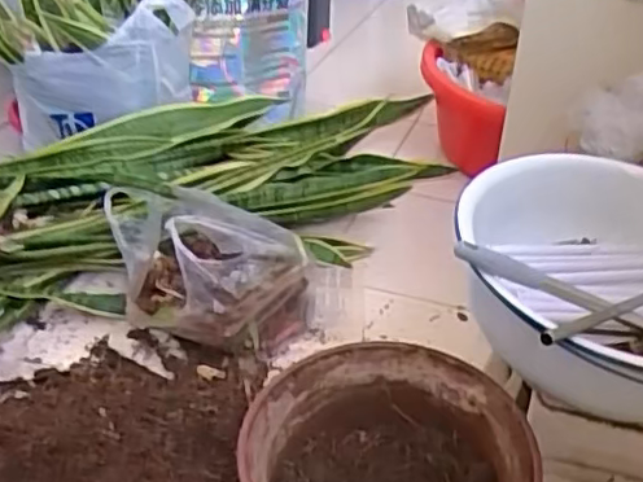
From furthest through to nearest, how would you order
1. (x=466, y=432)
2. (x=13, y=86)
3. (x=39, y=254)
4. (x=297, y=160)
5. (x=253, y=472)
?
(x=13, y=86) > (x=297, y=160) > (x=39, y=254) > (x=466, y=432) > (x=253, y=472)

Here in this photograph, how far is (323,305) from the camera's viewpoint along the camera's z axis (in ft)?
3.605

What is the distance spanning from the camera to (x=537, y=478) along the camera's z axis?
63.9 centimetres

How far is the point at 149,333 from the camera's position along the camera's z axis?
105.0 cm

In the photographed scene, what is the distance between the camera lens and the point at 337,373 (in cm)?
76.0

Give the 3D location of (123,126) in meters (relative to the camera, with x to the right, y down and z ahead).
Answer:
(-0.298, -0.176, 1.249)

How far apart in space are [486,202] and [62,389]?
54.1cm

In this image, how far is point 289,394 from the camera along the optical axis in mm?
742

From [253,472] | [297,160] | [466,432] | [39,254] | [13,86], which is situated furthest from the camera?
[13,86]

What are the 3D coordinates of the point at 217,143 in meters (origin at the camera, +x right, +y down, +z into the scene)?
(-0.160, -0.154, 1.262)

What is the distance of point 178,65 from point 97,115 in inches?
6.80

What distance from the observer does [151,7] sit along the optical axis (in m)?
1.299

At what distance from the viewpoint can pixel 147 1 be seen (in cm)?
129.8

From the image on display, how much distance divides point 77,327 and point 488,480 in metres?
0.615

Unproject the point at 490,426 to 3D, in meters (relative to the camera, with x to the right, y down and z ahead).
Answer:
(0.162, 0.179, 0.717)

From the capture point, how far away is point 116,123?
4.115 ft

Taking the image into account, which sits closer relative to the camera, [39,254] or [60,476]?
[60,476]

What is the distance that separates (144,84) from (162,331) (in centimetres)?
44.9

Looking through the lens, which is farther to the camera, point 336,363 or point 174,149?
point 174,149

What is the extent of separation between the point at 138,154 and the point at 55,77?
0.189 metres

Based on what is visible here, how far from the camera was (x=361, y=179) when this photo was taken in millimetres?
1215

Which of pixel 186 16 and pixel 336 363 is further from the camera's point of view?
pixel 186 16

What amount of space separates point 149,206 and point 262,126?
1.057ft
